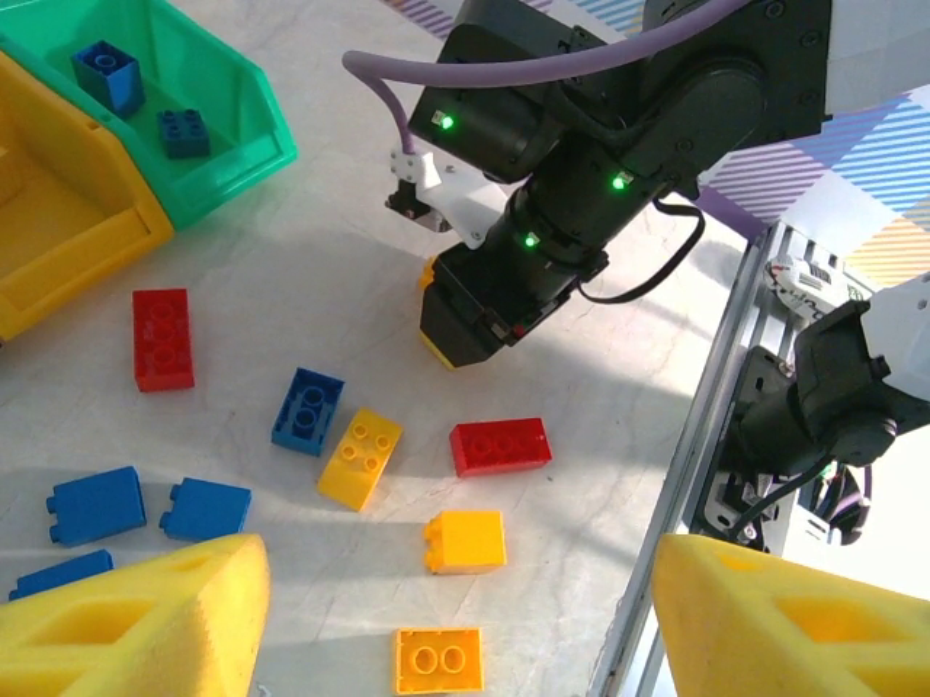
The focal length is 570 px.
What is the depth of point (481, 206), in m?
0.345
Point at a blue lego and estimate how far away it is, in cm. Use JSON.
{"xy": [95, 507], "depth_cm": 30.2}
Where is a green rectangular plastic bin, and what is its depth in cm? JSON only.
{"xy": [192, 71], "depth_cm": 44.5}
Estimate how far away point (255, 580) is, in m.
0.088
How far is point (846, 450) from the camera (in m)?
0.372
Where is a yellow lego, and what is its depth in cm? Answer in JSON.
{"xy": [350, 478], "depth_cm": 34.9}
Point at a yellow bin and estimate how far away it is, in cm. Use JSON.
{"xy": [82, 214], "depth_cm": 39.9}
